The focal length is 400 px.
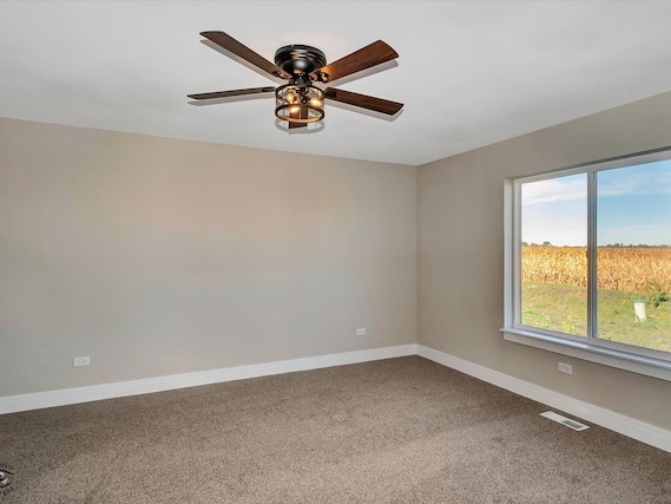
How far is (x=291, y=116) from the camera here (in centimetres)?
227

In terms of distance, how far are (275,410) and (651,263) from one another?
3.25m

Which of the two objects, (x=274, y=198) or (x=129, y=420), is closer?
(x=129, y=420)

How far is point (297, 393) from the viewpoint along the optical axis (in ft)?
12.9

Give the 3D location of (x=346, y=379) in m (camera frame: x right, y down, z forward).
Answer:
(0.12, 1.38, 4.34)

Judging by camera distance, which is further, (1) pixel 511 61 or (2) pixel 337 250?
(2) pixel 337 250

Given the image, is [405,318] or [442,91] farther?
[405,318]

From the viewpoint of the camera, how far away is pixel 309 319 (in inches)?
188

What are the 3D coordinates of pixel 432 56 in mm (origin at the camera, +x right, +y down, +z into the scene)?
(565, -1138, 2310)

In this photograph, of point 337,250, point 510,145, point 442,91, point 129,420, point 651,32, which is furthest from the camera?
point 337,250

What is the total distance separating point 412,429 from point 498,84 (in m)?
2.61

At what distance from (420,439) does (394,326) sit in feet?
7.73

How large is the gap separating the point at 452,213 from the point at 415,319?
1547mm

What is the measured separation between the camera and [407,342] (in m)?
5.33

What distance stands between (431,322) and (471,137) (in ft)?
7.81

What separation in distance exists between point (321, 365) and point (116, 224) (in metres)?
2.67

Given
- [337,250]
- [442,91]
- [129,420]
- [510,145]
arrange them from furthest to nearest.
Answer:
1. [337,250]
2. [510,145]
3. [129,420]
4. [442,91]

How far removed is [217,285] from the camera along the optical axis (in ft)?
14.2

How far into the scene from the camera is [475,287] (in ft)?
14.5

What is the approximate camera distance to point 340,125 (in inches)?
143

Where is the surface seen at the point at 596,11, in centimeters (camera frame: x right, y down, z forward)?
(123, -114, 185)

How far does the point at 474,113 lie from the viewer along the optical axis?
10.7 feet

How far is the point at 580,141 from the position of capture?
329 centimetres
